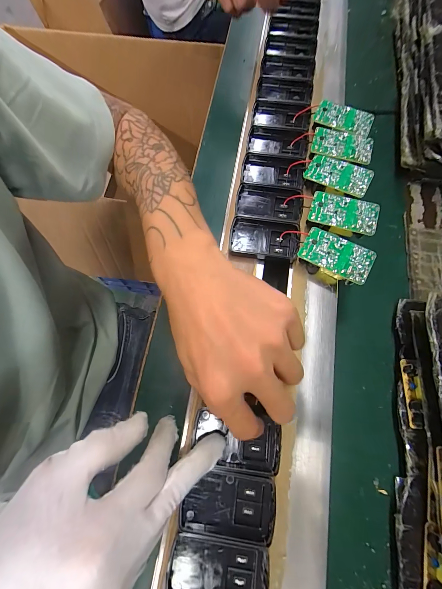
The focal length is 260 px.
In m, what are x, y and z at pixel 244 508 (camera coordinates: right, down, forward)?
(0.018, 0.167, 0.202)

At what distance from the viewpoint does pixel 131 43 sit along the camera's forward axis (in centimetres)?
60.3

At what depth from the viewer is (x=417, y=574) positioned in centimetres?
21.3

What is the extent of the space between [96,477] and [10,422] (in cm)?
16.8

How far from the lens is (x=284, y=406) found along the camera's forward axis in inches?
6.53

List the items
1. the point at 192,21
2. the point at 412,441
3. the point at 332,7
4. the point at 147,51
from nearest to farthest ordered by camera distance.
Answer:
the point at 412,441, the point at 332,7, the point at 147,51, the point at 192,21

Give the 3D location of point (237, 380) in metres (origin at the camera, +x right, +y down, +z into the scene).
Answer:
(0.009, 0.049, 0.149)

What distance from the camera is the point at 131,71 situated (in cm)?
68.1

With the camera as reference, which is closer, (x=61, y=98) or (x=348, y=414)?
(x=61, y=98)

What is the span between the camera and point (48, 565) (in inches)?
5.14

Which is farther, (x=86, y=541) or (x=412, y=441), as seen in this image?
(x=412, y=441)

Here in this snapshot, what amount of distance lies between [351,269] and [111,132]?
0.830 feet

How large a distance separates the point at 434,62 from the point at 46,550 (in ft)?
1.85

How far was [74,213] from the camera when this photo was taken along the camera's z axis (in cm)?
42.7

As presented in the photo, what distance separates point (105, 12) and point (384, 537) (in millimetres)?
1679

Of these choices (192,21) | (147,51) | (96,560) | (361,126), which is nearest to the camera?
(96,560)

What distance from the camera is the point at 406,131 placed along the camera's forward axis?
0.35 meters

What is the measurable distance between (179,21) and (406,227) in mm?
886

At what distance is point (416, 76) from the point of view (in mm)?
342

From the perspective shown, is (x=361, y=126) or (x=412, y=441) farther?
(x=361, y=126)

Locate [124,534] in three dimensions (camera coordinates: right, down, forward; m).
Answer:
(-0.053, 0.132, 0.143)

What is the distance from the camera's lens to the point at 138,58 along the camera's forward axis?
632 millimetres

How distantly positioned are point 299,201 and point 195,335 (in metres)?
0.20
